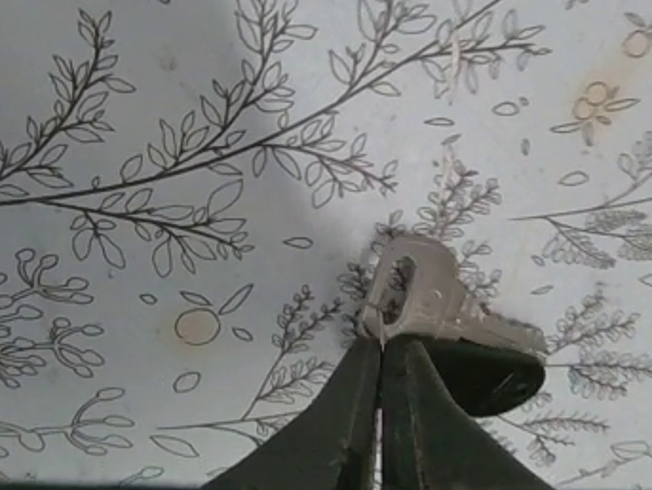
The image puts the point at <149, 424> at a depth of 165mm.
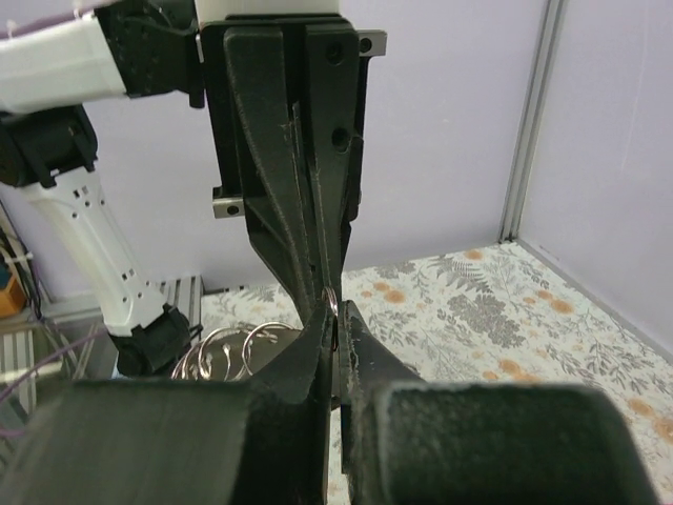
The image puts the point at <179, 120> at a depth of 702mm.
